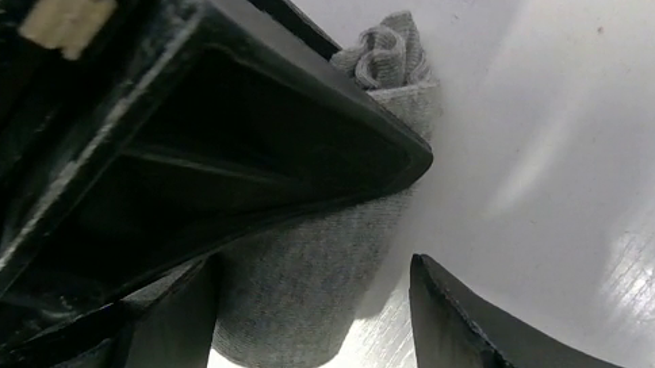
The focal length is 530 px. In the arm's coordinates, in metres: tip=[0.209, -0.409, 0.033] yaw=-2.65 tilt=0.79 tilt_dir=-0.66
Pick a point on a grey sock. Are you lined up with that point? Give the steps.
Grey sock: pixel (297, 282)
Going straight down, the gripper lands at: (314, 263)
Gap right in the image ≈ 0.001 m
Gap up in the image ≈ -0.002 m
Image right, in the arm's axes = (cos(yaw), sin(yaw)) = (cos(-2.65), sin(-2.65)) = (-0.882, -0.472)
Image up, in the arm's axes = (-sin(yaw), cos(yaw)) = (0.472, -0.882)
Move = gap right * image right + gap up * image up = 0.001 * (-0.882, -0.472) + (-0.002) * (0.472, -0.882) = (-0.002, 0.001) m
Target = tip + move = (0.209, -0.409) + (-0.002, 0.001) = (0.207, -0.408) m
Distance to move = sqrt((-0.002)^2 + 0.001^2) = 0.002 m
Lined up (within 0.02 m)? 0.002 < 0.02, so yes
